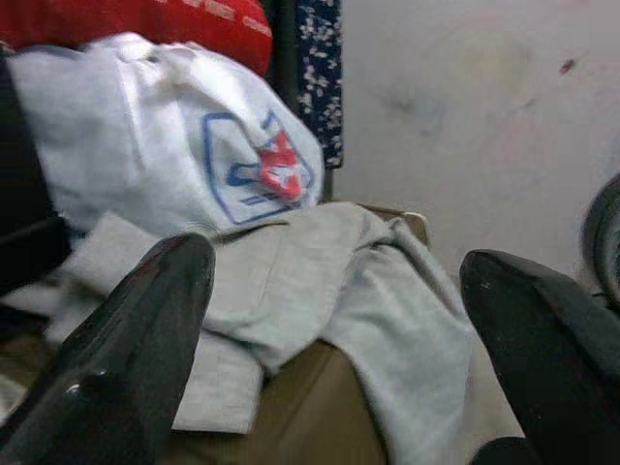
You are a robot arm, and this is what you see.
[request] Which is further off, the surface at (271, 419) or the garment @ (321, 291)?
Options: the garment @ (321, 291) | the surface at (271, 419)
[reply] the garment @ (321, 291)
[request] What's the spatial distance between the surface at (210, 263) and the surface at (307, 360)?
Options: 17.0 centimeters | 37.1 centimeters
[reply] 17.0 centimeters
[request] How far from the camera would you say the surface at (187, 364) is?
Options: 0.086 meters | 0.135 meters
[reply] 0.086 meters
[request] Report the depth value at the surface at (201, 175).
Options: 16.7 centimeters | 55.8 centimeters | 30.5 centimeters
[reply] 30.5 centimeters
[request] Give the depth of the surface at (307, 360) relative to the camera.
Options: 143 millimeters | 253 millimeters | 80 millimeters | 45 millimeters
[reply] 253 millimeters
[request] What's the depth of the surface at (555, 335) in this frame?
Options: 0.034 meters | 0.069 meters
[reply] 0.069 meters
